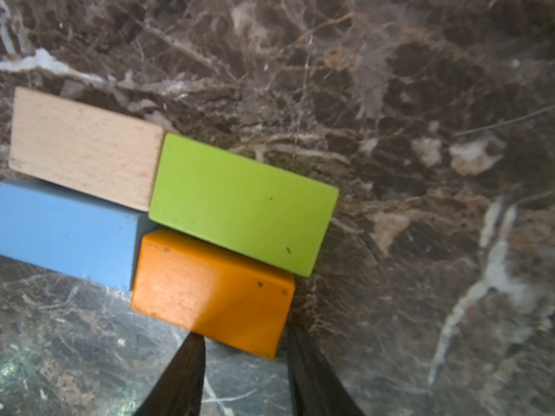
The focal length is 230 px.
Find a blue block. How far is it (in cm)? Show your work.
Pixel: (66, 230)
Edges: (60, 272), (83, 193)
Span in the image = sqrt((83 - 60)**2 + (272 - 193)**2) = 82 px
True span ~ 3.1 cm
Distance from the camera = focal length * true span / span in the image = 230 * 3.1 / 82 = 8.7 cm
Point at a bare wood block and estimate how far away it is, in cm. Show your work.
Pixel: (84, 147)
Edges: (71, 188), (93, 106)
Span in the image = sqrt((93 - 71)**2 + (188 - 106)**2) = 85 px
True span ~ 2.9 cm
Distance from the camera = focal length * true span / span in the image = 230 * 2.9 / 85 = 7.8 cm
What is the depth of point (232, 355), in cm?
10.3
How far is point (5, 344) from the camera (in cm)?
11.9
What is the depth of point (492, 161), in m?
0.08
